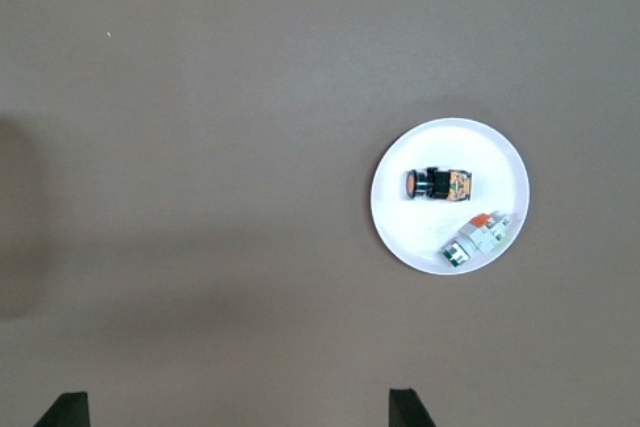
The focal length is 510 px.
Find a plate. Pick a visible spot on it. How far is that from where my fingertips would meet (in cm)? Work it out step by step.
Where the fingertips would meet: pixel (238, 399), depth: about 16.4 cm
Plate: pixel (417, 226), depth: about 61.4 cm
Forward = object depth - fingertip depth = 61.4 - 16.4 = 45.0 cm
Right of the fingertips: about 18.6 cm
Down from the fingertips: about -4.5 cm
Straight-line distance = sqrt(forward^2 + right^2 + down^2) = sqrt(45.0^2 + 18.6^2 + (-4.5)^2) = 48.9 cm
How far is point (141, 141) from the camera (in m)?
0.611
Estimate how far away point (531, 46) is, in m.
0.586
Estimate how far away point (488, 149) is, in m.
0.598
